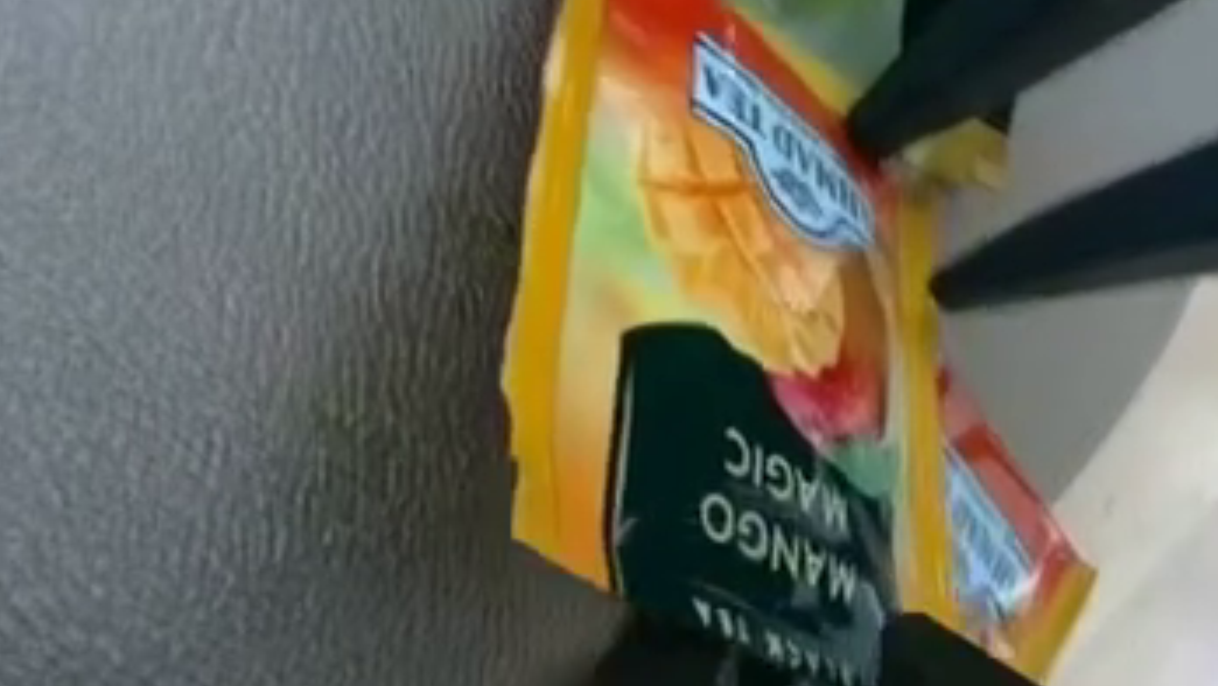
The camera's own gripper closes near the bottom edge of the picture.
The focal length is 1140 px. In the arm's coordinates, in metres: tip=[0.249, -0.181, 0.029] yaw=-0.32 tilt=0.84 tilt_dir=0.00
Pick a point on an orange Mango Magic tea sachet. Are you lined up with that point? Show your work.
Orange Mango Magic tea sachet: pixel (708, 278)
Spot straight below the gripper: (800, 651)
Offset right in the image ≈ -0.005 m
Offset up in the image ≈ 0.036 m
Image right, in the arm's axes = (cos(yaw), sin(yaw)) = (cos(-0.32), sin(-0.32)) = (0.949, -0.315)
Image up, in the arm's axes = (-sin(yaw), cos(yaw)) = (0.315, 0.949)
Move = offset right × image right + offset up × image up = -0.005 × (0.949, -0.315) + 0.036 × (0.315, 0.949) = (0.007, 0.036) m
New position = tip + move = (0.249, -0.181) + (0.007, 0.036) = (0.256, -0.145) m
Length of the move = √(0.007² + 0.036²) = 0.037 m
Lined up (within 0.02 m)? 0.037 ≥ 0.02, so no
